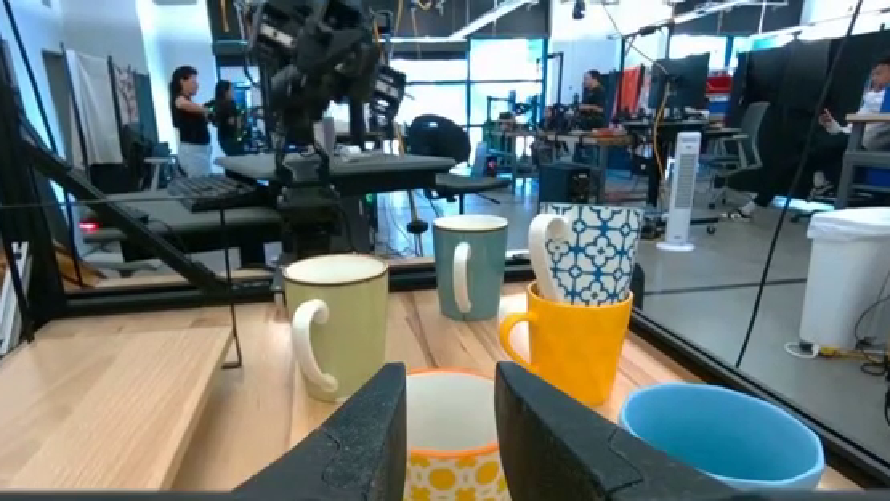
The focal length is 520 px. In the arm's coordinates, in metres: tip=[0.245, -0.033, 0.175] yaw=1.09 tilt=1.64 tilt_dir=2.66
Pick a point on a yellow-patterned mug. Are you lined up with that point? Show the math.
Yellow-patterned mug: pixel (451, 484)
Where the gripper would land, going straight down: below the image
Error right in the image ≈ 0.007 m
Error up in the image ≈ 0.101 m
Image right, in the arm's axes = (cos(yaw), sin(yaw)) = (cos(1.09), sin(1.09)) = (0.462, 0.887)
Image up, in the arm's axes = (-sin(yaw), cos(yaw)) = (-0.887, 0.462)
Move = error right * image right + error up * image up = 0.007 * (0.462, 0.887) + 0.101 * (-0.887, 0.462) = (-0.086, 0.053) m
Goal = tip + move = (0.245, -0.033) + (-0.086, 0.053) = (0.159, 0.020) m
Length of the move = sqrt((-0.086)^2 + 0.053^2) = 0.101 m
Lined up (within 0.02 m)? 0.101 >= 0.02, so no
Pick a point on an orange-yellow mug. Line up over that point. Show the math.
Orange-yellow mug: pixel (579, 341)
Where the gripper would land, going straight down: below the image
Error right in the image ≈ 0.135 m
Error up in the image ≈ 0.313 m
Image right, in the arm's axes = (cos(yaw), sin(yaw)) = (cos(1.09), sin(1.09)) = (0.462, 0.887)
Image up, in the arm's axes = (-sin(yaw), cos(yaw)) = (-0.887, 0.462)
Move = error right * image right + error up * image up = 0.135 * (0.462, 0.887) + 0.313 * (-0.887, 0.462) = (-0.215, 0.264) m
Goal = tip + move = (0.245, -0.033) + (-0.215, 0.264) = (0.030, 0.231) m
Length of the move = sqrt((-0.215)^2 + 0.264^2) = 0.340 m
Lined up before the move (within 0.02 m)? 0.340 >= 0.02, so no
